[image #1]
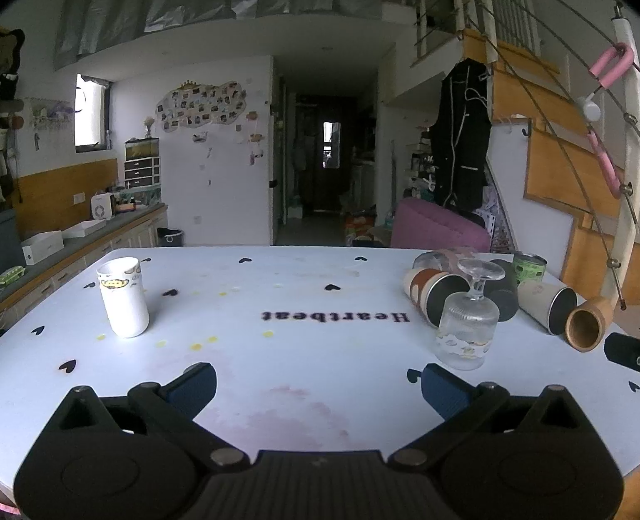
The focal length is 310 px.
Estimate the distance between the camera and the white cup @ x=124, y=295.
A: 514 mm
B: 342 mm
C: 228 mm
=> B
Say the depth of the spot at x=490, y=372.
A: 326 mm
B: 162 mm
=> A
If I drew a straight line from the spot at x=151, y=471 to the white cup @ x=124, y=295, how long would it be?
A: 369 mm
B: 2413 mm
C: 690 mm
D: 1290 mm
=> A
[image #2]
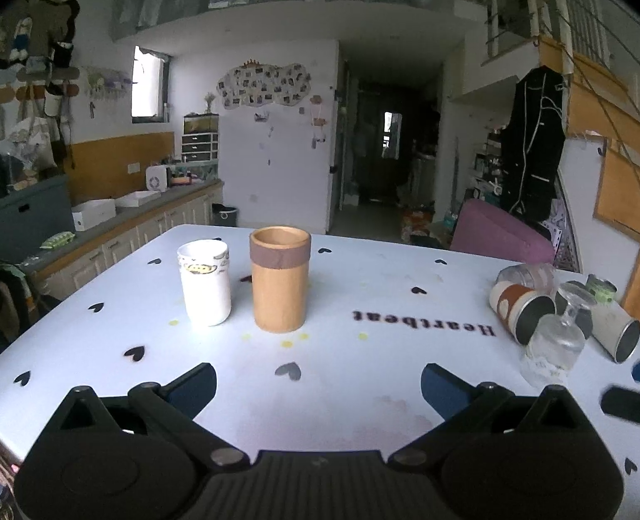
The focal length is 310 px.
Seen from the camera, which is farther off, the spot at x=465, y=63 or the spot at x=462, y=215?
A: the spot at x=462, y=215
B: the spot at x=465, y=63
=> B
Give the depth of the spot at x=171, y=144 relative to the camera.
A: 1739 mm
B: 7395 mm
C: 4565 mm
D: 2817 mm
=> D
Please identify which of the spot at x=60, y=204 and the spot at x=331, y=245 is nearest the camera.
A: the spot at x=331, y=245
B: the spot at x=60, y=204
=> A
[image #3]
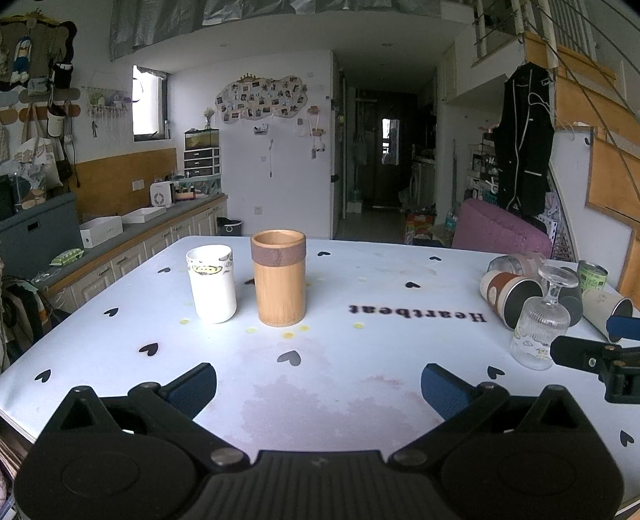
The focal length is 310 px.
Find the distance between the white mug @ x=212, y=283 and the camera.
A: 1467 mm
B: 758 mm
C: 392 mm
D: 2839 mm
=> C
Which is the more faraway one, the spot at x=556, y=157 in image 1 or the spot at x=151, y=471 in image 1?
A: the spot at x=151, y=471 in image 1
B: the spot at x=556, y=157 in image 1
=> B
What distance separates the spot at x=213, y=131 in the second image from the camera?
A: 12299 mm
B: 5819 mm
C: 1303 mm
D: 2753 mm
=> D
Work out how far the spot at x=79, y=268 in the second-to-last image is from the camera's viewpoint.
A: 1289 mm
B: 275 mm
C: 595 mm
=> A
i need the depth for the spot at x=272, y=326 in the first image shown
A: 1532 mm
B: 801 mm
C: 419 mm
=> C
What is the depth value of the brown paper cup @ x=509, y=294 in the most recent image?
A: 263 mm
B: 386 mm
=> B
